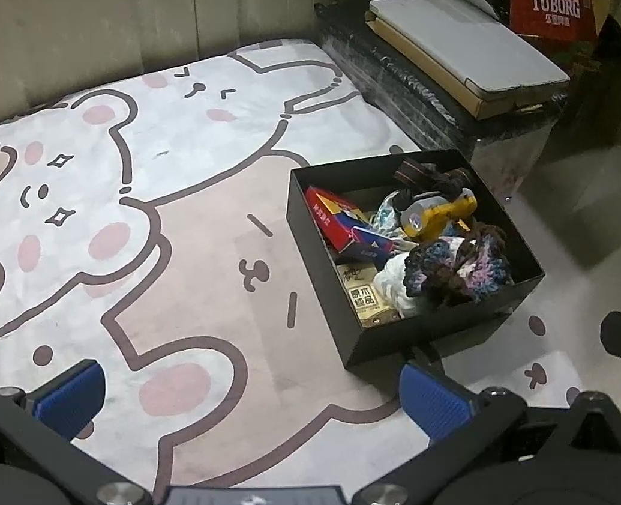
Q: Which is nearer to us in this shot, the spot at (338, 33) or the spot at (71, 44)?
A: spot at (71, 44)
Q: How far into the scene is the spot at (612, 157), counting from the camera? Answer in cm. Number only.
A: 91.2
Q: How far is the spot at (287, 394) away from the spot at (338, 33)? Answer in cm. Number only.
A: 52.8
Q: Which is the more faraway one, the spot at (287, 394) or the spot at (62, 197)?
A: spot at (62, 197)
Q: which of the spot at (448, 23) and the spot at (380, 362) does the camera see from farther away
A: spot at (448, 23)
